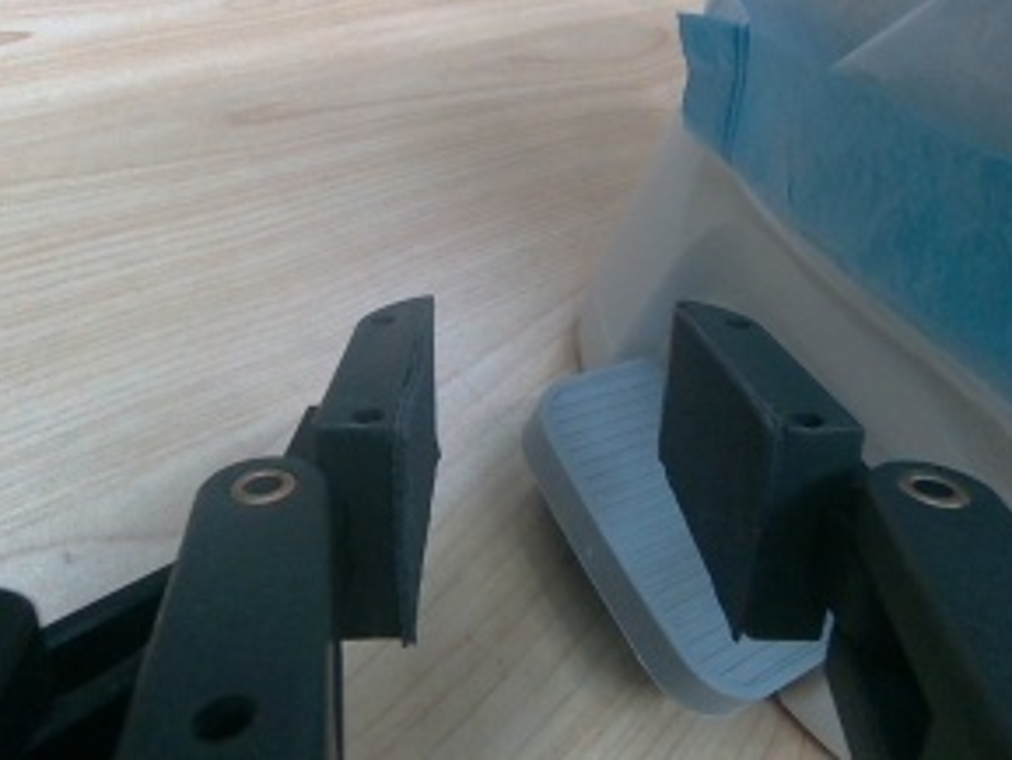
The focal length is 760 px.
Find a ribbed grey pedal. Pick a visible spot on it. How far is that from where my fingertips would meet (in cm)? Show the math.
Where the fingertips would meet: pixel (548, 391), depth ≈ 11.4 cm
Ribbed grey pedal: pixel (593, 425), depth ≈ 14.9 cm
Forward = object depth - fingertip depth = 14.9 - 11.4 = 3.5 cm
Right of the fingertips ≈ 1.2 cm
Down from the fingertips ≈ 0.9 cm
Distance = √(forward² + right² + down²) = √(3.5² + 1.2² + 0.9²) = 3.8 cm
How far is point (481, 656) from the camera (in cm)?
14.7
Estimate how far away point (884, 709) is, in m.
0.065
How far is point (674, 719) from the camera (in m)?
0.150
